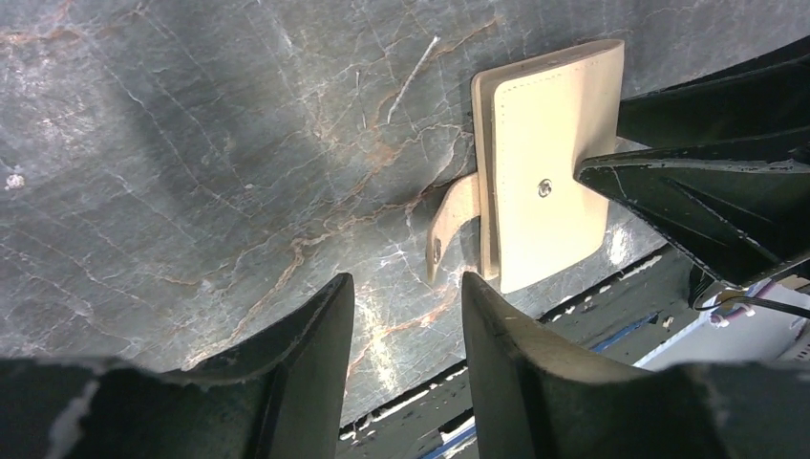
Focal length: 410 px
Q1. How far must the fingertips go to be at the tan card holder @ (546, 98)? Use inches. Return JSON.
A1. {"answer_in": 3.6}

